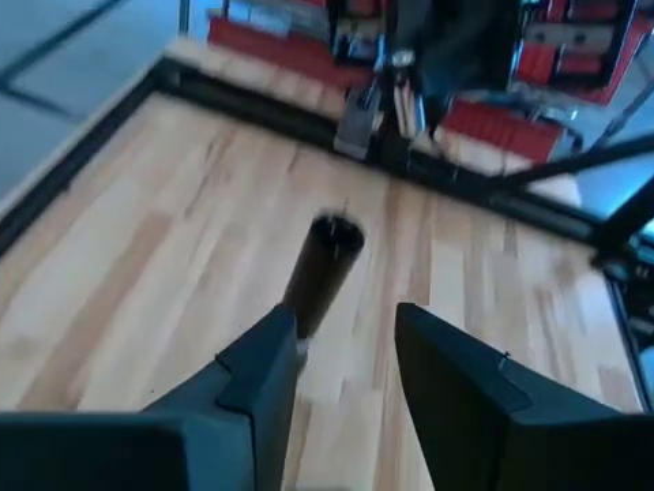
Could you estimate how far pixel (232, 97) is from the camera? Round it. -> Approximately 67 centimetres
Could you work out the distance between pixel (243, 162) and pixel (200, 343)? Round it. -> Approximately 27 centimetres
Less than 40 centimetres from the camera: is that where pixel (243, 162) is? -> Nope
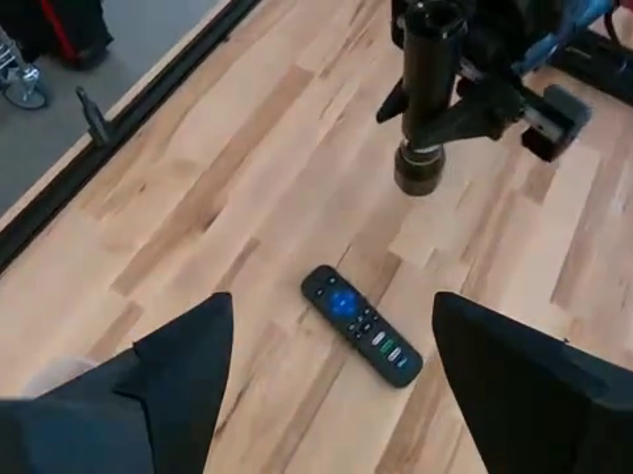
Could you estimate how far pixel (396, 263) is from the camera? Round it. -> Approximately 47 centimetres
Could you work out the distance between pixel (456, 342) and pixel (615, 154)? Round it. -> Approximately 60 centimetres
Less than 5 centimetres from the camera: is that where pixel (456, 342) is? -> Nope
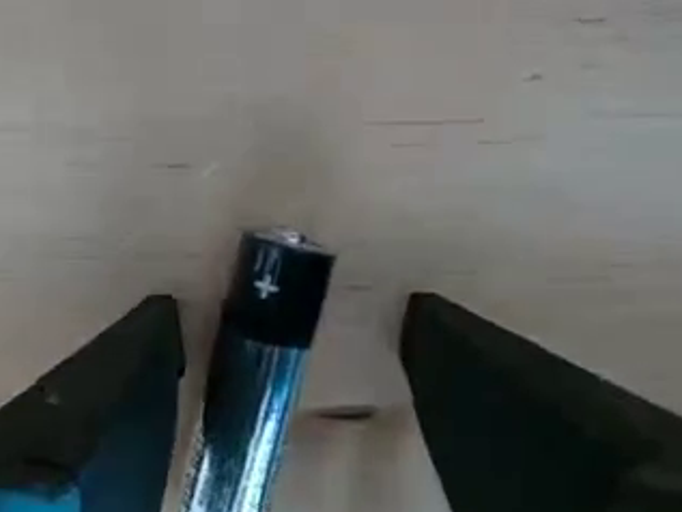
Could you estimate how far pixel (409, 104) is from the camera? Round it. -> Approximately 11 centimetres
Could you work out the distance between pixel (84, 140) and pixel (186, 231)? Round it. -> Approximately 2 centimetres
Less than 30 centimetres from the camera: is that where pixel (371, 444) is? -> Yep
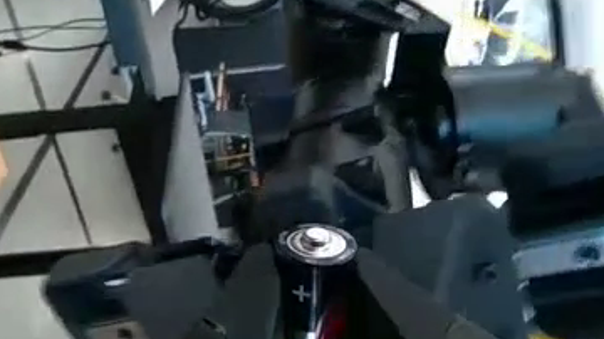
Could you estimate how far pixel (27, 249) is from the camera? Round it. -> Approximately 251 centimetres
Could you work out the distance between pixel (27, 249) and pixel (245, 294)? Round it. -> Approximately 278 centimetres
Less than 18 centimetres from the camera: is that where pixel (245, 294) is? -> Yep
